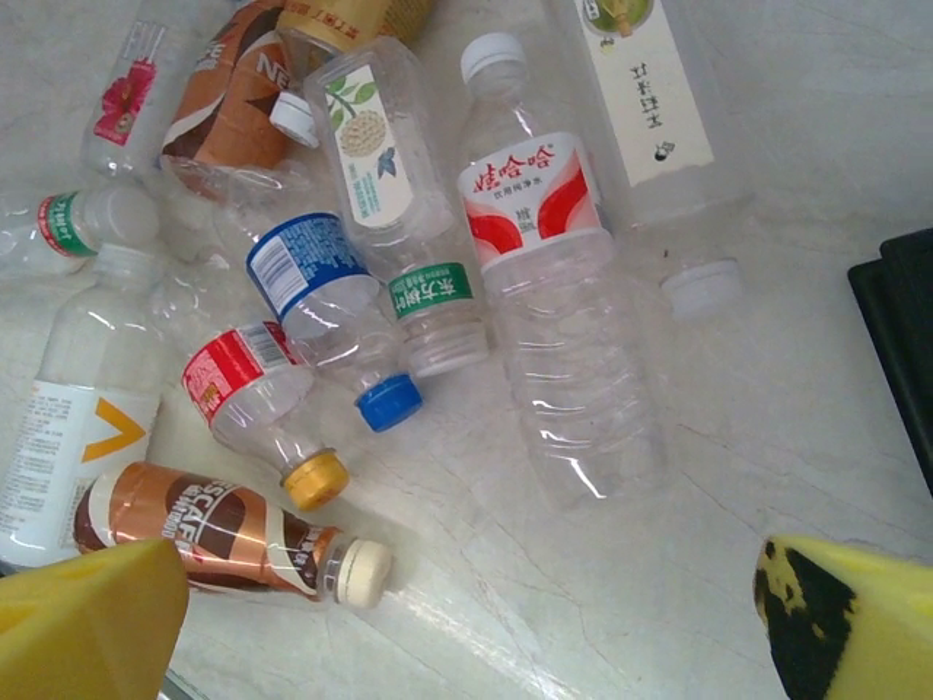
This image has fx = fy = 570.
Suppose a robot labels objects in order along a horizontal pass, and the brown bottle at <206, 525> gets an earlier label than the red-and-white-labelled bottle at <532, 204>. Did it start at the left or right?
left
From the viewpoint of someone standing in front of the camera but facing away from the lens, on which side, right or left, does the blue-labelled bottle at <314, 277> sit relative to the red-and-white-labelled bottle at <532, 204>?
left
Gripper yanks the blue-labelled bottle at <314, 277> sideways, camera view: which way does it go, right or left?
right
